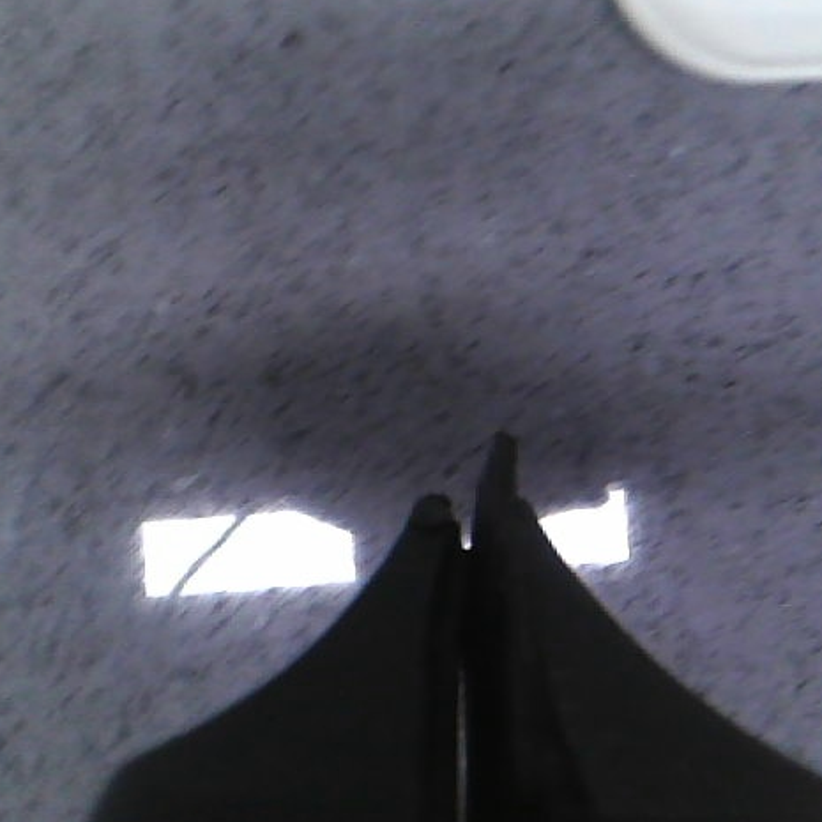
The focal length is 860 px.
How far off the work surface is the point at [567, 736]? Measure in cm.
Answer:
It's 14.8 cm up.
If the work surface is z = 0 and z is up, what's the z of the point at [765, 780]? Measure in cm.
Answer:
Its height is 15.3 cm.
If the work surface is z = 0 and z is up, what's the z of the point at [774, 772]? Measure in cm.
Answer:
Its height is 15.1 cm.
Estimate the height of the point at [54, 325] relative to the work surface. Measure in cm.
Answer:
Its height is 0.0 cm.
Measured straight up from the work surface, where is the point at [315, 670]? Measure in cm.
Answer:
It's 13.8 cm up.
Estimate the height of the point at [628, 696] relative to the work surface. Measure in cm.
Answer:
Its height is 14.2 cm.
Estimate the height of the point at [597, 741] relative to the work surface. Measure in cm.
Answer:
Its height is 14.8 cm.
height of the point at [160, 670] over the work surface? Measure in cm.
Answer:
It's 0.0 cm up.
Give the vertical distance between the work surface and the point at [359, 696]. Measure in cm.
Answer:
Its height is 14.2 cm.
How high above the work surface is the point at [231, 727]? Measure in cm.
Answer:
Its height is 14.7 cm.
